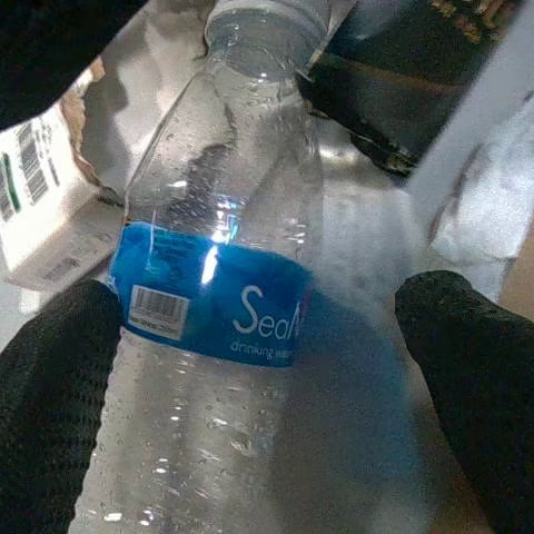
6 cm of clearance, enough for the blue label?
A) Yes B) No
A

What's your best estimate of how long the blue label is?
A) 4.4 cm B) 18.9 cm C) 39.0 cm D) 9.2 cm
A

How far back from the lens is the blue label?
A) 2.7 cm B) 5.0 cm C) 9.5 cm D) 18.0 cm
C

